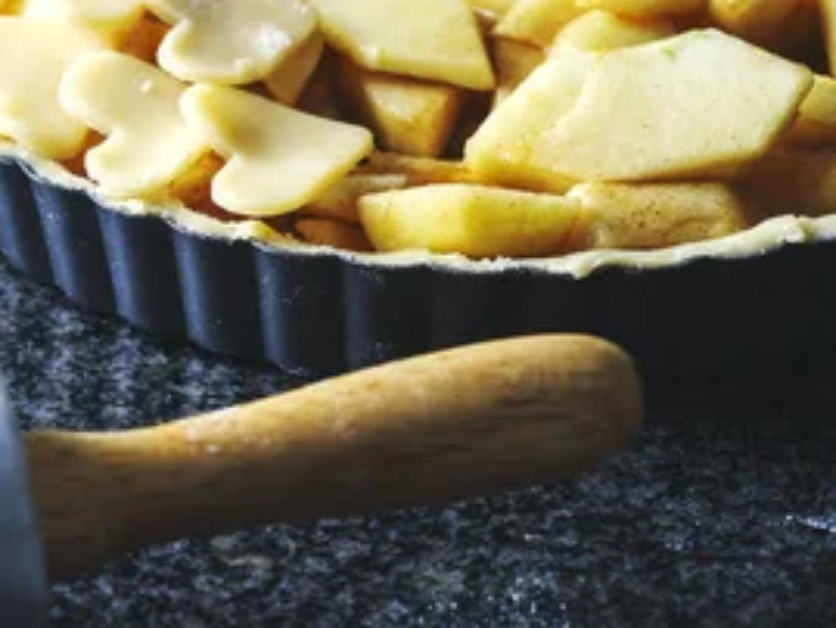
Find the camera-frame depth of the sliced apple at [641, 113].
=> 74.8cm
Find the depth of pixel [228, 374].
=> 76.6cm
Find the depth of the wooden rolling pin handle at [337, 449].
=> 68.4cm
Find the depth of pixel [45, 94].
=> 76.2cm
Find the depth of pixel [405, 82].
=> 76.8cm
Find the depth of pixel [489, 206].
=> 73.4cm
